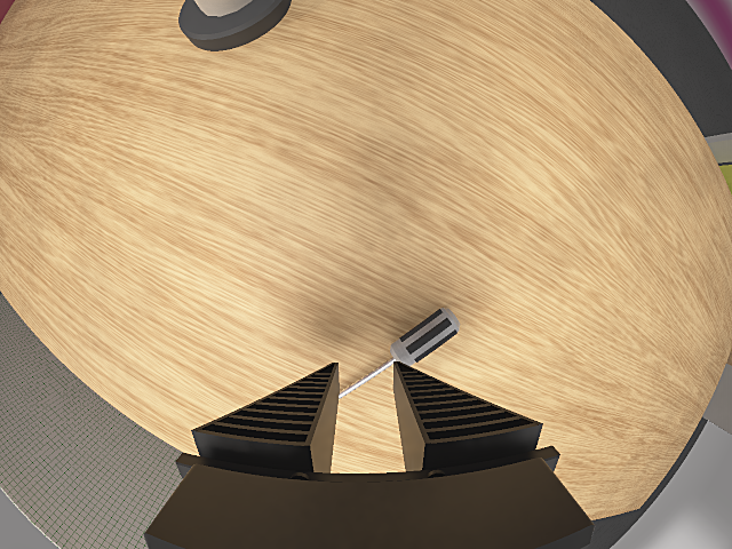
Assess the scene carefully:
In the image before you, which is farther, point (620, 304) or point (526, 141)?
point (620, 304)

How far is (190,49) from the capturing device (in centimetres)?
15.3

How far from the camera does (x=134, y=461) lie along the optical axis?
378mm

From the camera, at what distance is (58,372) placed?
409 millimetres

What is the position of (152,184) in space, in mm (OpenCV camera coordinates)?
(-155, -65, 168)

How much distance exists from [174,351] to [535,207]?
289 mm

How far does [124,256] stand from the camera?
0.173 meters

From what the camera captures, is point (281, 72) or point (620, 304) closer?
point (281, 72)

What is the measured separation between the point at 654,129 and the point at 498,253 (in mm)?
265

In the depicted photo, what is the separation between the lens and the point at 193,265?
17.8 cm

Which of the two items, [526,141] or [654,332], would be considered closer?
[526,141]

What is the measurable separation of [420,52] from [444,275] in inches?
6.32

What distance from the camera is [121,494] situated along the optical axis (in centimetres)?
29.2

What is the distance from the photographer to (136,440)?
1.403 ft

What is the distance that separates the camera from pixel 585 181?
18.5 cm

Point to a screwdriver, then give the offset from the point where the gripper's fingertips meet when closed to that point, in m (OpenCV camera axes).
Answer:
(415,343), offset (0.030, -0.013, 0.022)

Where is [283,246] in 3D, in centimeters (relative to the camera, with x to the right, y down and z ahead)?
(-5.2, -1.8, 18.0)

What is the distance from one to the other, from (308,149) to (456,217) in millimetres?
105
